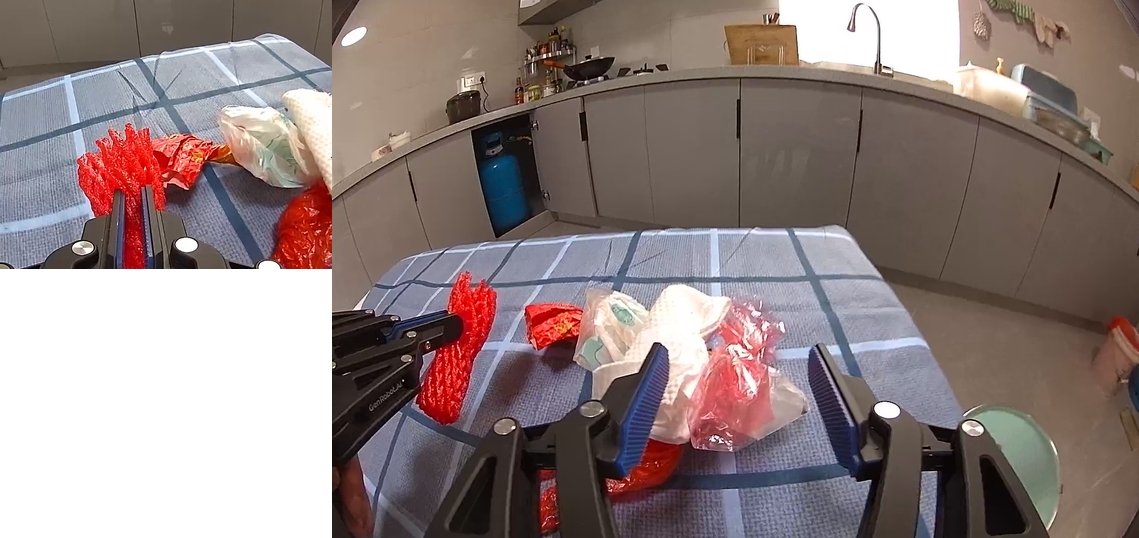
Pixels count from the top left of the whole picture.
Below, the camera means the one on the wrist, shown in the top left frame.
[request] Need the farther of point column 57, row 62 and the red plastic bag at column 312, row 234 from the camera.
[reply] point column 57, row 62
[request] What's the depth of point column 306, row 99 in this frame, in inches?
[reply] 7.6 inches.
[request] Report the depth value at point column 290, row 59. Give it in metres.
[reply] 0.388 metres, roughly.
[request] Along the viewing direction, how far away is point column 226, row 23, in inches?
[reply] It's roughly 43.0 inches from the lens.
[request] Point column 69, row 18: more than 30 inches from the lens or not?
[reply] Yep.
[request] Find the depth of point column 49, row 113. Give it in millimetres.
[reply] 303 millimetres, roughly.
